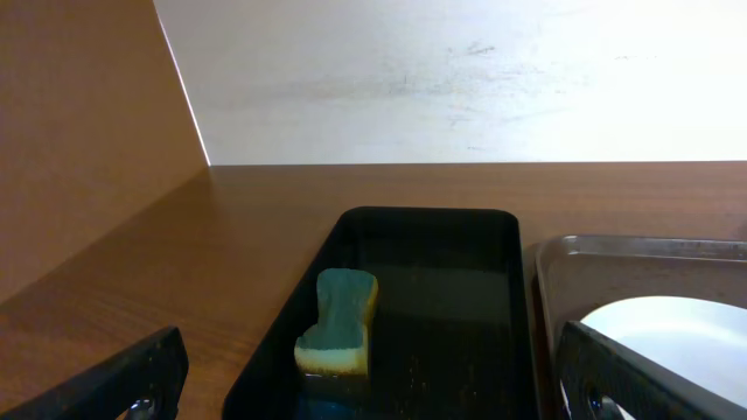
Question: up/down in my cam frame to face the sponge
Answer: Down

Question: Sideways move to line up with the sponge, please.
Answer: 3.1 cm left

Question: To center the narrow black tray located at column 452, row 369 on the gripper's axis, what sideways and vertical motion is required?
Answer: 5.9 cm right / 15.9 cm down

